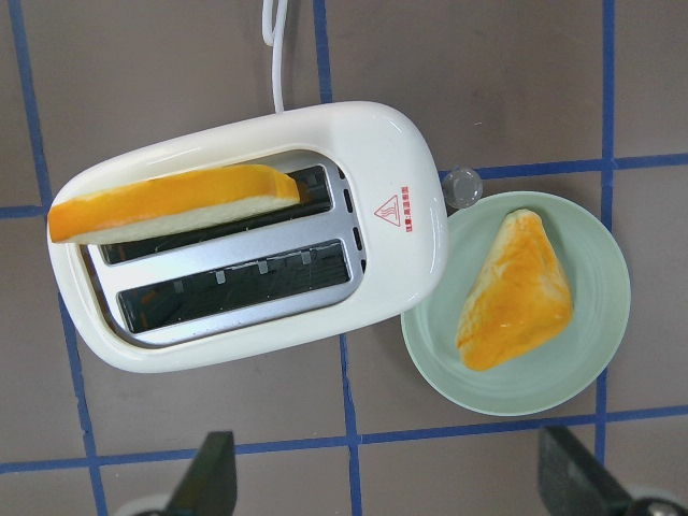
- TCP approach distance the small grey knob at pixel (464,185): 0.15 m
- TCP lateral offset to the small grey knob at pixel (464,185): right by 0.06 m
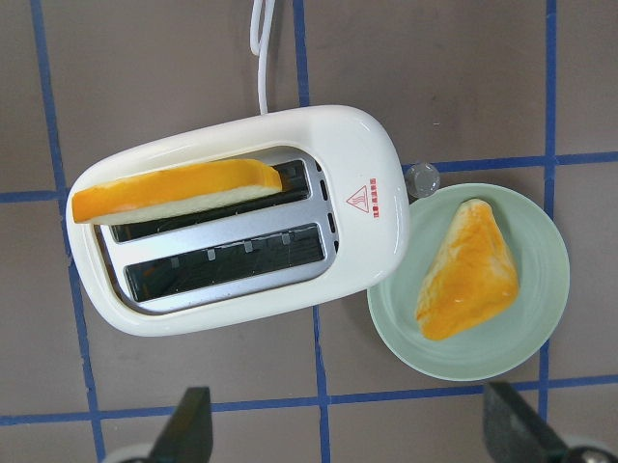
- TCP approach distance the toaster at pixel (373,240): 0.13 m
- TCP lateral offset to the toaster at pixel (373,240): right by 0.03 m
